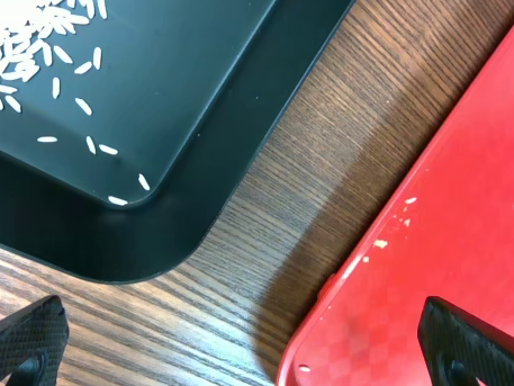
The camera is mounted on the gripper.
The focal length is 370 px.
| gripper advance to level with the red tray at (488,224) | 10 centimeters. |
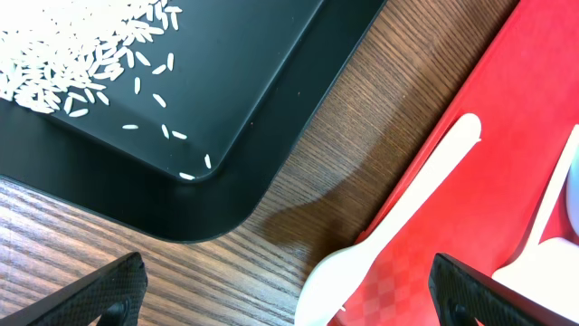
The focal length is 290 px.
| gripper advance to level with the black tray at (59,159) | 2 centimeters. |
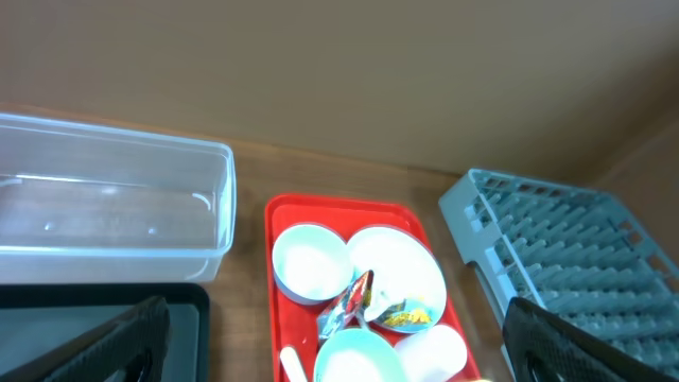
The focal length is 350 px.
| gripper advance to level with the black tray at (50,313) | 20 centimeters. |
